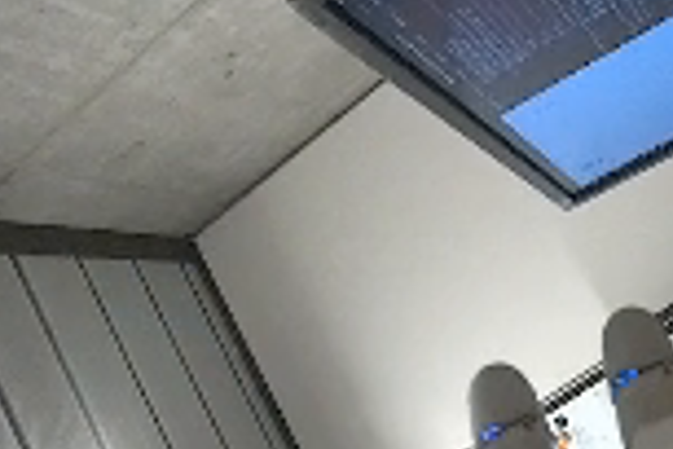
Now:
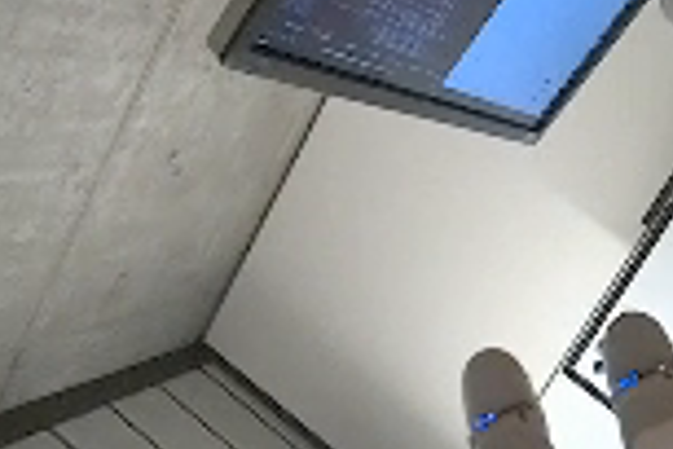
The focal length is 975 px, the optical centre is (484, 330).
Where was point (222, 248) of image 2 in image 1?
[242, 163]
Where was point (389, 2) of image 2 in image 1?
[477, 18]
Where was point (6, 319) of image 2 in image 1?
[11, 134]
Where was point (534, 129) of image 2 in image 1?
[573, 197]
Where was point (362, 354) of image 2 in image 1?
[336, 322]
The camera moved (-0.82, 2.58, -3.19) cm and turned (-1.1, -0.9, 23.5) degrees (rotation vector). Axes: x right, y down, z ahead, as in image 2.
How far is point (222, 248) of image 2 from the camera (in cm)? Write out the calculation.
Same point in image 1: (242, 163)
Lens distortion: small, but non-square pixels can throw off triangulation
Estimated depth: about 257.7 cm
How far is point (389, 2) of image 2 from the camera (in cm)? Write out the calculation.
Same point in image 1: (477, 18)
Lens distortion: small, but non-square pixels can throw off triangulation
Estimated depth: about 81.4 cm
